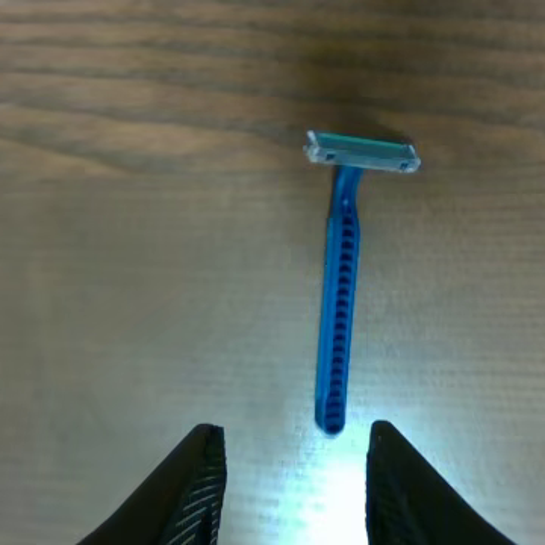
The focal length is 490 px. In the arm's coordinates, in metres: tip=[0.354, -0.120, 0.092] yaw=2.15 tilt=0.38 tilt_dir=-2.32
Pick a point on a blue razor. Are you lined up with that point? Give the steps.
Blue razor: pixel (355, 153)
Spot straight below the gripper: (305, 335)
Error right in the picture ~ 0.017 m
Error up in the picture ~ 0.068 m
Picture right, in the arm's axes = (cos(yaw), sin(yaw)) = (cos(2.15), sin(2.15)) = (-0.547, 0.837)
Picture up, in the arm's axes = (-sin(yaw), cos(yaw)) = (-0.837, -0.547)
Move = error right * picture right + error up * picture up = 0.017 * (-0.547, 0.837) + 0.068 * (-0.837, -0.547) = (-0.066, -0.023) m
Target = tip + move = (0.354, -0.120) + (-0.066, -0.023) = (0.288, -0.143) m
Distance to move = sqrt((-0.066)**2 + (-0.023)**2) = 0.070 m
Lined up (within 0.02 m)? 0.070 >= 0.02, so no
